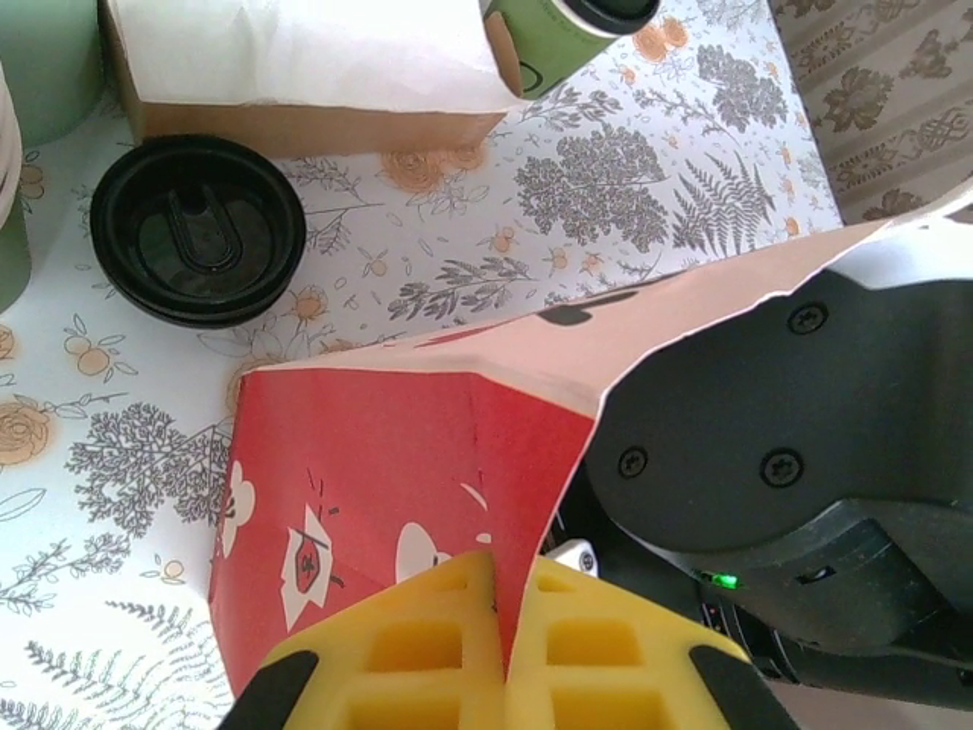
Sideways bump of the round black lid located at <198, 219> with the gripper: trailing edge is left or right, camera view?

right

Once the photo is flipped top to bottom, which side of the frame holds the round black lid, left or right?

left

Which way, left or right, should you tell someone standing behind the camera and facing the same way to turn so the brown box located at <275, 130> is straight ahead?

left

